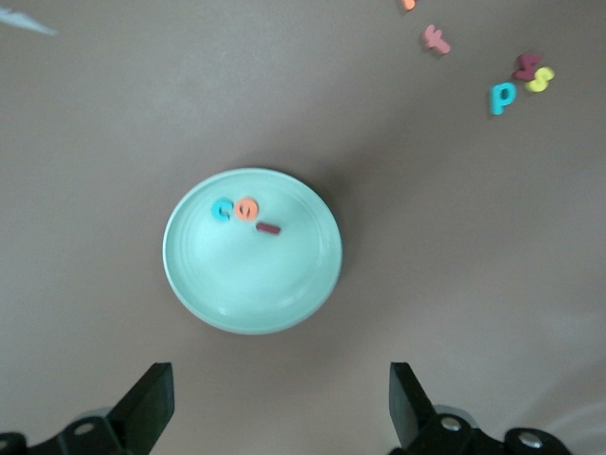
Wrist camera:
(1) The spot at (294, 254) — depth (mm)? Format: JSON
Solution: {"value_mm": 431}
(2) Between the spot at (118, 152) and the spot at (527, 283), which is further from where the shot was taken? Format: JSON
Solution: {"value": "spot at (527, 283)"}
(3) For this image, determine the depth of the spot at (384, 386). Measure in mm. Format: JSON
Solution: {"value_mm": 518}
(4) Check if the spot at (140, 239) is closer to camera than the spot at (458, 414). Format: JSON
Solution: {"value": true}
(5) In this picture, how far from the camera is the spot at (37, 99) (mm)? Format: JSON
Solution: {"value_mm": 357}
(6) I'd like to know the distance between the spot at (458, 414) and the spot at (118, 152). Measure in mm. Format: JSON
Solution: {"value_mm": 584}
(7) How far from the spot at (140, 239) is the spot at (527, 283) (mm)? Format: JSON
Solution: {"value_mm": 493}
